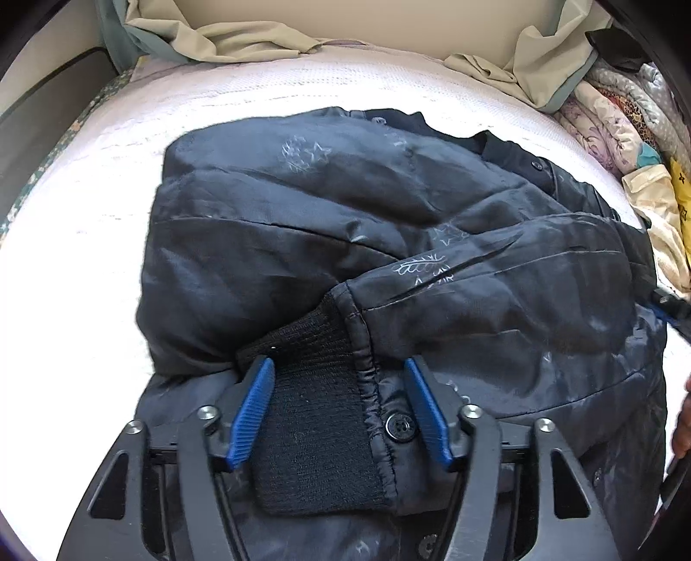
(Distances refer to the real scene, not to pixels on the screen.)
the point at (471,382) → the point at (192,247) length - 14.1 centimeters.
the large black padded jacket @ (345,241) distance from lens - 11.5 centimeters.
